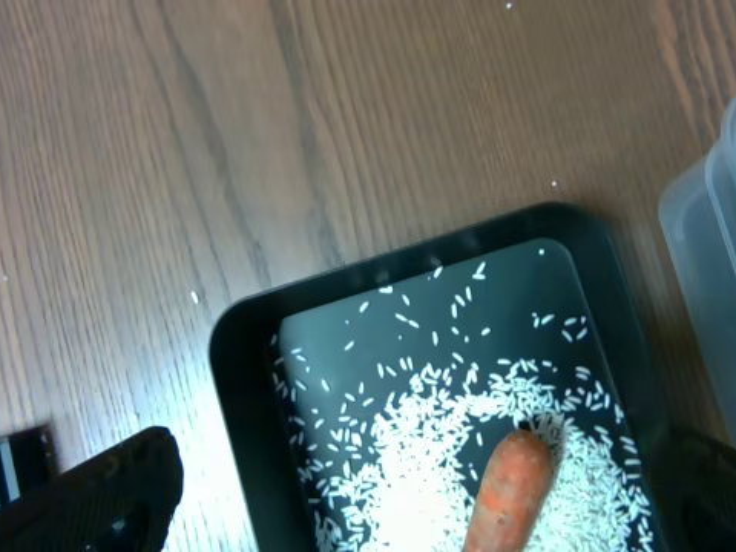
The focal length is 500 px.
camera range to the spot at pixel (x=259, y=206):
27.8cm
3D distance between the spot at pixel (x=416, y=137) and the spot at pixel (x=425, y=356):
11.4cm
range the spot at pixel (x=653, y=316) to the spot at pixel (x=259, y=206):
21.1cm
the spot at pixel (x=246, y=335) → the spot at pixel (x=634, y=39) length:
24.6cm
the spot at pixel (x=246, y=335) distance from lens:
25.6cm
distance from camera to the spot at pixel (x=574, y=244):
23.0cm
